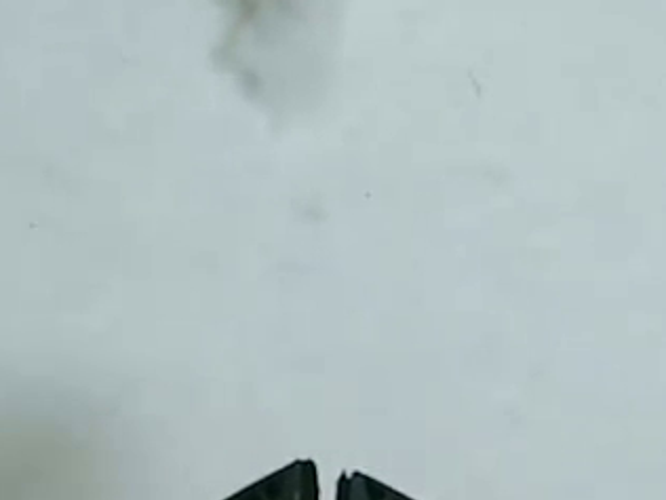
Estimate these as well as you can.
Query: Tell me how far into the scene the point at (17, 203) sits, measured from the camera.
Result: About 0.191 m.
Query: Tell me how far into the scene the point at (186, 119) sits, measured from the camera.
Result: About 0.191 m.
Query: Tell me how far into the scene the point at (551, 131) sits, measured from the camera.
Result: About 0.193 m.
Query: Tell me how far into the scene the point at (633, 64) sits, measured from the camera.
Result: About 0.193 m.
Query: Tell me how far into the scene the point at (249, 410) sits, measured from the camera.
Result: About 0.196 m.
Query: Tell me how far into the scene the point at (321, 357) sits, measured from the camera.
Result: About 0.196 m.
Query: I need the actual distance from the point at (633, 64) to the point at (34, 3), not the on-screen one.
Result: About 0.116 m.
